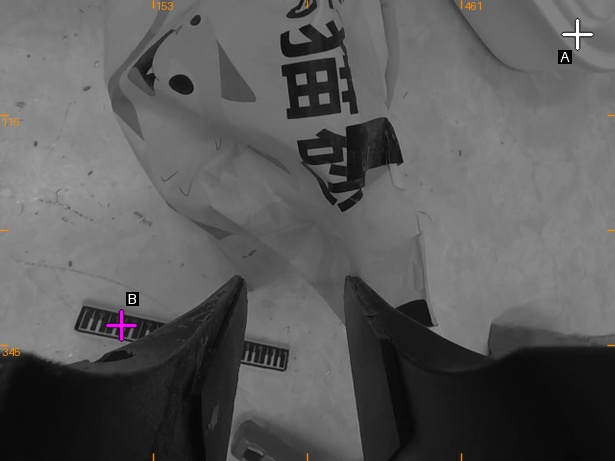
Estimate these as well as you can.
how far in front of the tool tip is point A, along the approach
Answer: 19.4 cm from the fingertips.
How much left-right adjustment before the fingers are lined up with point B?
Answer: Looks like 11.7 cm left.
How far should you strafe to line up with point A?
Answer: From here, 19.3 cm right.
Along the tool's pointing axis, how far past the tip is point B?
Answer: About 3.1 cm.
